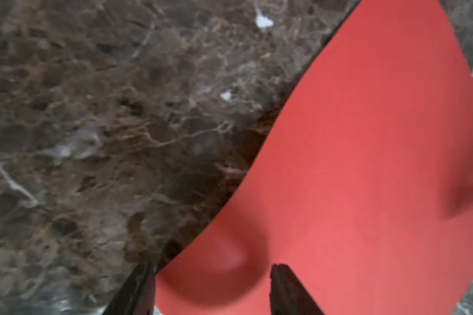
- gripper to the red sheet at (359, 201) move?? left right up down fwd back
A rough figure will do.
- Right by 7 centimetres, then up by 1 centimetre, then forward by 3 centimetres.
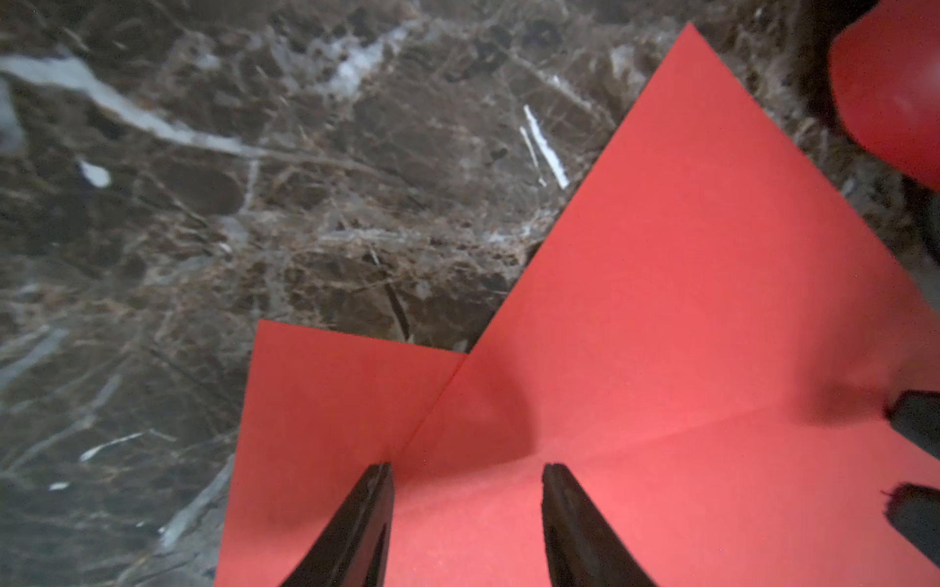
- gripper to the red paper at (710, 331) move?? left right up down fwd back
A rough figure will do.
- Right by 8 centimetres, then up by 3 centimetres, then forward by 3 centimetres.
